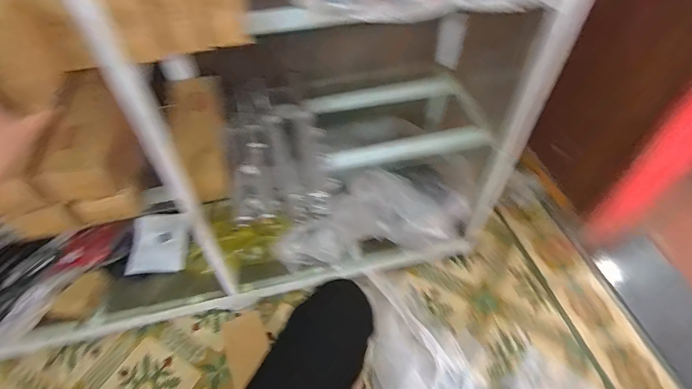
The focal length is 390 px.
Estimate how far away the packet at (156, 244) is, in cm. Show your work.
Endpoints: (132, 244), (189, 244)
Physical span ≈ 16.9 cm
Apparent span = 189 − 132 = 57 px
Distance from the camera = focal length × physical span ÷ apparent span = 390 × 16.9 ÷ 57 = 115.6 cm
